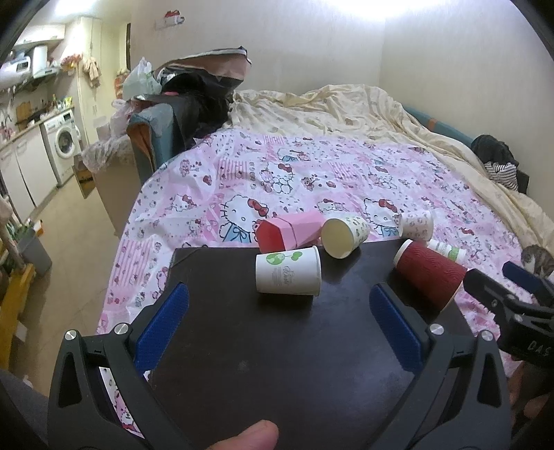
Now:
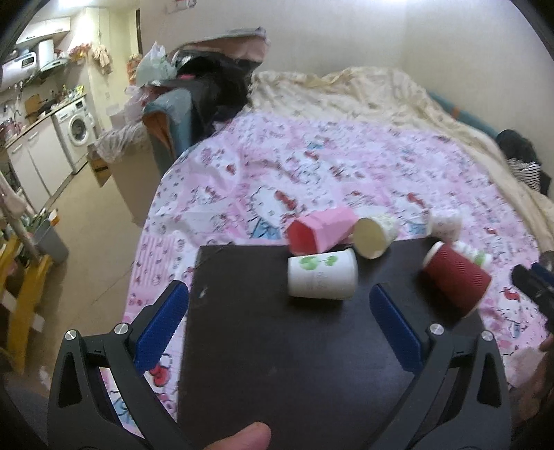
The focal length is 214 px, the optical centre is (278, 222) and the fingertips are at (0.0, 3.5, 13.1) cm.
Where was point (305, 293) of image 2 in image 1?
[273, 289]
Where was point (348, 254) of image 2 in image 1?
[312, 250]
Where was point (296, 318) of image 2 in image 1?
[267, 315]
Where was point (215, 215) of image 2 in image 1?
[190, 220]
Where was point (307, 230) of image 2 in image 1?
[275, 230]
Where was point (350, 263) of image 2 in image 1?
[315, 258]
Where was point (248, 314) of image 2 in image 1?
[219, 310]
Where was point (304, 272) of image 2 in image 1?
[270, 268]
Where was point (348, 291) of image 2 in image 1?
[313, 286]
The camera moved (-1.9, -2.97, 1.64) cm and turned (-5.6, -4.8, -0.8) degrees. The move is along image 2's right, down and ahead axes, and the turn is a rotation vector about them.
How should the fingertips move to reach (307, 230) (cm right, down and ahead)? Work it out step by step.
In image 1: (275, 230)
Lens distortion: small
Corrected for the turn = (275, 230) rotated by (5.6, 4.8, 0.8) degrees = (293, 209)
Shift in y = 209 - 230 = -21 px
Pixels from centre = 209 - 222 = -13 px
Depth = (focal length · move down - pixels from centre · move ahead) / shift = (214 · (-2.97) - (-13) · 1.64) / (-21) = (-635.58 - (-21.32)) / (-21) = -614.26 / (-21) = 29.3 cm
Right of the camera ≈ 4.1 cm
Down from the camera ≈ 1.2 cm
Offset = (right, down, depth) - fingertips = (4.1, 1.2, 29.3) - (0.0, 3.5, 13.1) = (4.1, -2.3, 16.2) cm
If I closed now, would that point be between the fingertips? no
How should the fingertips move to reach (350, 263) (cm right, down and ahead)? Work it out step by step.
In image 1: (315, 258)
Lens distortion: too large to triangulate
Estimated depth ≈ 24.3 cm
Right of the camera ≈ 8.7 cm
Down from the camera ≈ 5.0 cm
Offset = (right, down, depth) - fingertips = (8.7, 5.0, 24.3) - (0.0, 3.5, 13.1) = (8.7, 1.5, 11.2) cm
If I closed now, would that point be between the fingertips? no
